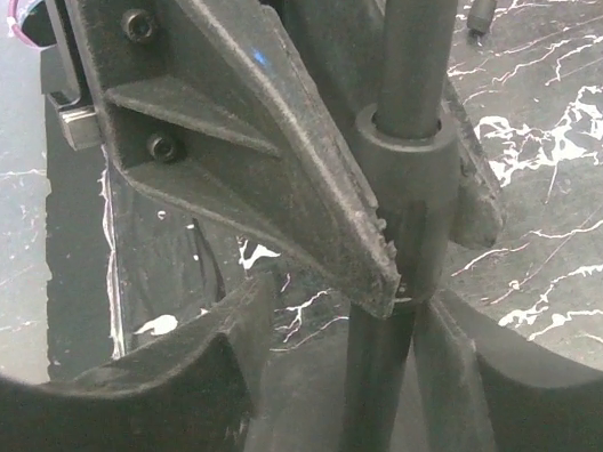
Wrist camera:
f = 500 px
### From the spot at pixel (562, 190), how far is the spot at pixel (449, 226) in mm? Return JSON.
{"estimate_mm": 261}

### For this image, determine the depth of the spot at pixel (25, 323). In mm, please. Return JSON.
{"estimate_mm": 381}

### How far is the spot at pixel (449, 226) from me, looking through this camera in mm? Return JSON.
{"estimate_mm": 101}

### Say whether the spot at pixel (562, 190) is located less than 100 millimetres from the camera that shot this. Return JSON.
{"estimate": false}

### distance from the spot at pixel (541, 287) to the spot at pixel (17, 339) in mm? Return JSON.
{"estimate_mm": 364}

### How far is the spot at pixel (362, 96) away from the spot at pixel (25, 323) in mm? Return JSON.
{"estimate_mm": 356}

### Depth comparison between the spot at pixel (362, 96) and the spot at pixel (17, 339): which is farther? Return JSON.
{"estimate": "spot at pixel (17, 339)"}

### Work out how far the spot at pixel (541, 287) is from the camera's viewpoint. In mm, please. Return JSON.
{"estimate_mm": 293}

